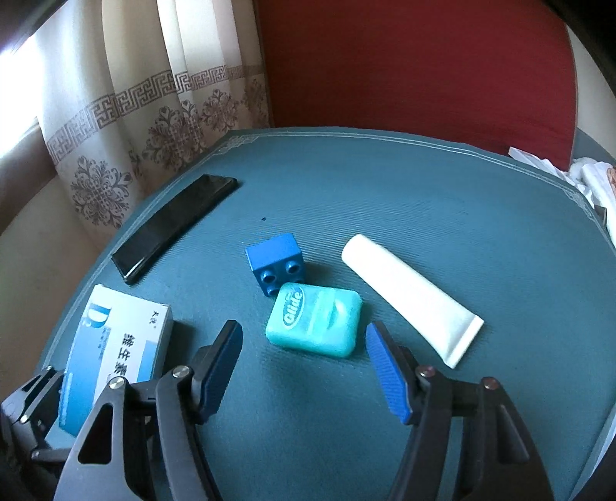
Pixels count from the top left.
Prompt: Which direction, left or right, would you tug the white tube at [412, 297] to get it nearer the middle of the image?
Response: left

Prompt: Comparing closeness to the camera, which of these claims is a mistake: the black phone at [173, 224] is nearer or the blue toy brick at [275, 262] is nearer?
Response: the black phone is nearer

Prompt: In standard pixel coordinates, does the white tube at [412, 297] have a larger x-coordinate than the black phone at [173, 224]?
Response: yes

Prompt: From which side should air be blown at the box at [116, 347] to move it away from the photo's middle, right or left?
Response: right

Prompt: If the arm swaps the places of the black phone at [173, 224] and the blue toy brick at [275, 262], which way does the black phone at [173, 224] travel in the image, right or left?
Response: right

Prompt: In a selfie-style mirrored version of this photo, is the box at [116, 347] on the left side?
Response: no

